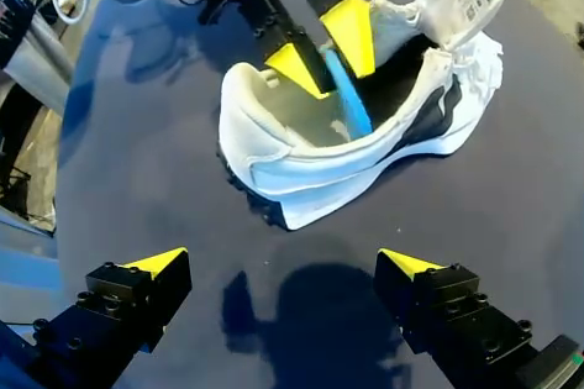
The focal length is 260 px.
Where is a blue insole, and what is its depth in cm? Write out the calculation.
Location: (350, 98)
Opposite edges: (332, 46), (362, 136)
Span in pixels = sqrt((362 - 332)^2 + (136 - 46)^2) = 95 px
Actual span: about 5.0 cm
Distance from the camera = focal length * actual span / span in pixels = 260 * 5.0 / 95 = 13.7 cm
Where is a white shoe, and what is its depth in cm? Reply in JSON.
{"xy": [366, 153], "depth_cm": 13.3}
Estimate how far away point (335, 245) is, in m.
0.190
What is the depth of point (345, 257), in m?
0.185
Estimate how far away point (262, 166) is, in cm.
12.4
